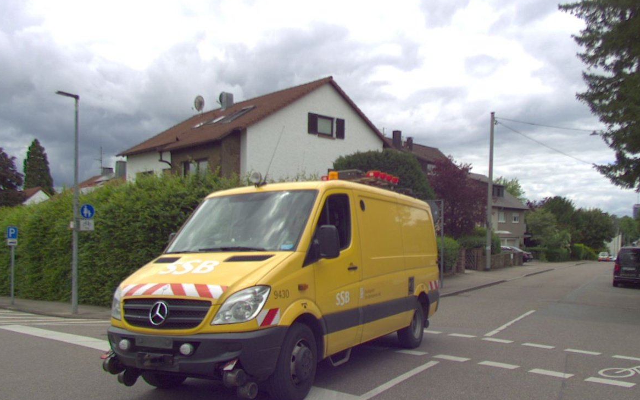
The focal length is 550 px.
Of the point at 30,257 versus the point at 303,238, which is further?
the point at 30,257

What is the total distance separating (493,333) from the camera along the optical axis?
34.5 ft

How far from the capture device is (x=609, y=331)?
35.9ft

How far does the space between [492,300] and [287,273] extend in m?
14.3

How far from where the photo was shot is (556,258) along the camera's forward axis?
2298 inches

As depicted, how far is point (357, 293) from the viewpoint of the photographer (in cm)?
634

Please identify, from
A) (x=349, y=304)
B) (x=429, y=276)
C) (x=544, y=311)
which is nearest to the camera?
(x=349, y=304)

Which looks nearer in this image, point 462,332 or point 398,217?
point 398,217

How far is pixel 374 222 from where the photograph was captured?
7082 millimetres

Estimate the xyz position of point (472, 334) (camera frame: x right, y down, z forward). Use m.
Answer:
(2.94, 2.51, 10.29)

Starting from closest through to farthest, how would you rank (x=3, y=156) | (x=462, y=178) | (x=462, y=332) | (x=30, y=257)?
1. (x=462, y=332)
2. (x=30, y=257)
3. (x=462, y=178)
4. (x=3, y=156)

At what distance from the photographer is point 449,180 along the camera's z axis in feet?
107

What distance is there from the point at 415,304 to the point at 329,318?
2.60 meters

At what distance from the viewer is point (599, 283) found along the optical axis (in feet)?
91.9

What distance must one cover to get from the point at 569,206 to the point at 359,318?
70902 mm

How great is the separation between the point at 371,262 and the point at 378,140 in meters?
24.5

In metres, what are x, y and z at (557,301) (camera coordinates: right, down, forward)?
(7.89, 3.25, 17.68)

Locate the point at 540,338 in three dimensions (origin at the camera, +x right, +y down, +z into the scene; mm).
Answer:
(4046, 2458, 9737)

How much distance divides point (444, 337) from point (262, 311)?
577 centimetres

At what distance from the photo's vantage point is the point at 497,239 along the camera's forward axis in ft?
111

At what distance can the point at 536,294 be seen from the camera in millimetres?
20591

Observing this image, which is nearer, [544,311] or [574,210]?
[544,311]

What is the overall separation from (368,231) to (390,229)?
2.52 ft
